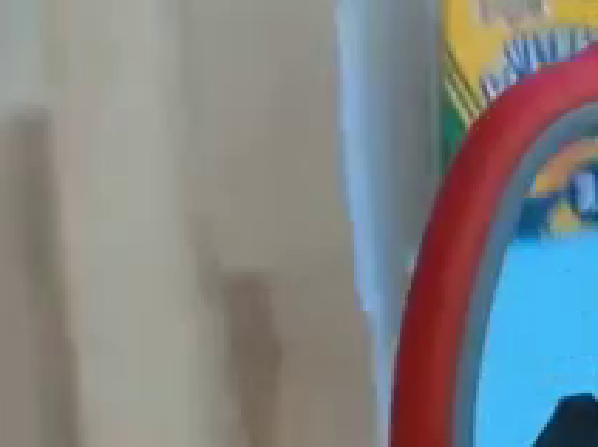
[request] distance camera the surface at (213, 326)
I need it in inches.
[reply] 9.7 inches
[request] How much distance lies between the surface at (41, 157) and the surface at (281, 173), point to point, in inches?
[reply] 2.5 inches
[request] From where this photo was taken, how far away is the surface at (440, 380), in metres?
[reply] 0.089 metres
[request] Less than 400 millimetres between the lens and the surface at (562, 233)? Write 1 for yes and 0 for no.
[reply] 1
